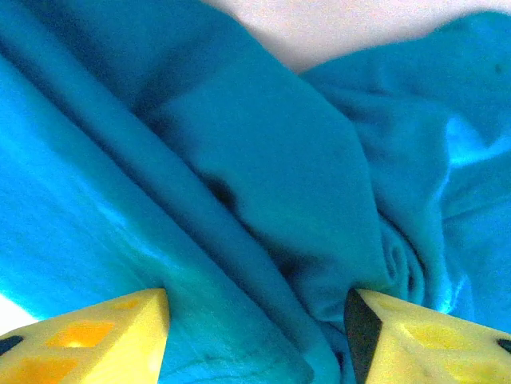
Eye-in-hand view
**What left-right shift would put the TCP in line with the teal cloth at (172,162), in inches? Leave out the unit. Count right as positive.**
-0.8

